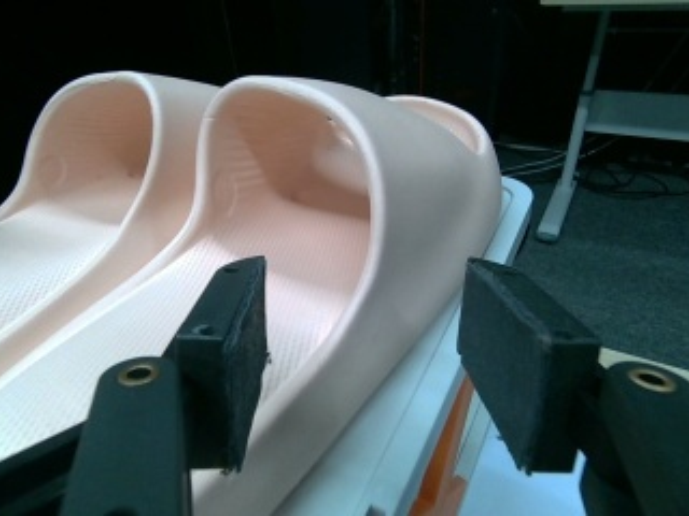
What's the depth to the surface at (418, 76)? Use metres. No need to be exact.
1.86 metres.
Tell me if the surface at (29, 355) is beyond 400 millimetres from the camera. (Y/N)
N.
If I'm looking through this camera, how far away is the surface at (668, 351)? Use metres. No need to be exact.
1.25 metres.
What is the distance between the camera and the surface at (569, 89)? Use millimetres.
1949 millimetres.
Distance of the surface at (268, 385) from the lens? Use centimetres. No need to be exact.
13 centimetres.
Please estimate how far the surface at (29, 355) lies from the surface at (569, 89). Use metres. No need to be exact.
2.19 metres.
